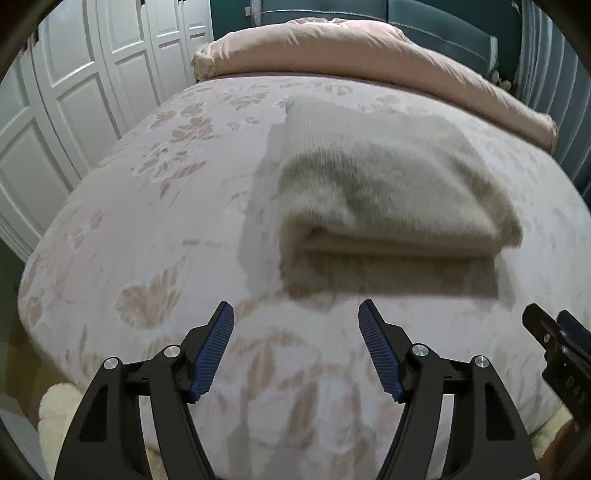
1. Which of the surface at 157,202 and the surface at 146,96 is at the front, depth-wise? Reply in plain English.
The surface at 157,202 is in front.
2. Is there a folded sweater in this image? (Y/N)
Y
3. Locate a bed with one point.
148,229
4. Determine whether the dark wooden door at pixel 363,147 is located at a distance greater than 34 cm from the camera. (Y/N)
No dark wooden door in view, so I can't say.
